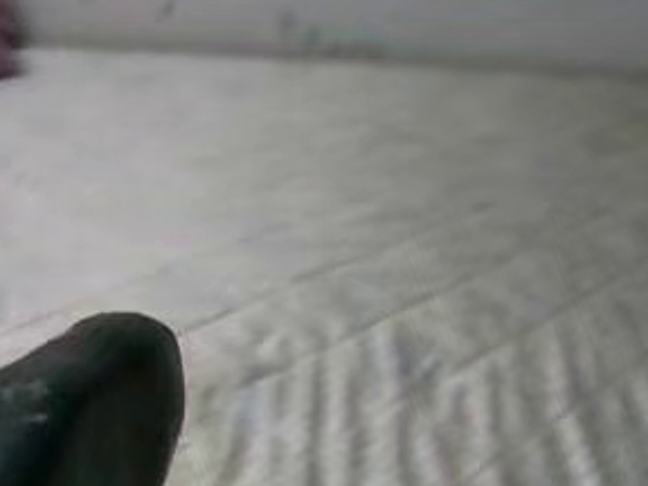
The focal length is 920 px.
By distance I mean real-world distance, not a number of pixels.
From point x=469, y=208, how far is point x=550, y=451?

39 cm.

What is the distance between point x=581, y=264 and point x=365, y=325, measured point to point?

24 cm.

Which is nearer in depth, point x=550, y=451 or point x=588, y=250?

Point x=550, y=451.

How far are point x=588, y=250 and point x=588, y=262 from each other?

3 cm.

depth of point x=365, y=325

79 cm.

